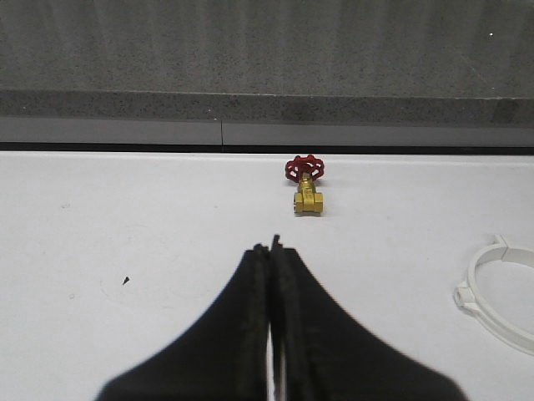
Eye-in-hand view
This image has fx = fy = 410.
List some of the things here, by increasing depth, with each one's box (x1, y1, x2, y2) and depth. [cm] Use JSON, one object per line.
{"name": "white plastic ring", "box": [454, 235, 534, 355], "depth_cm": 40.2}
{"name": "brass valve with red handle", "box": [285, 155, 324, 213], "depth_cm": 52.8}

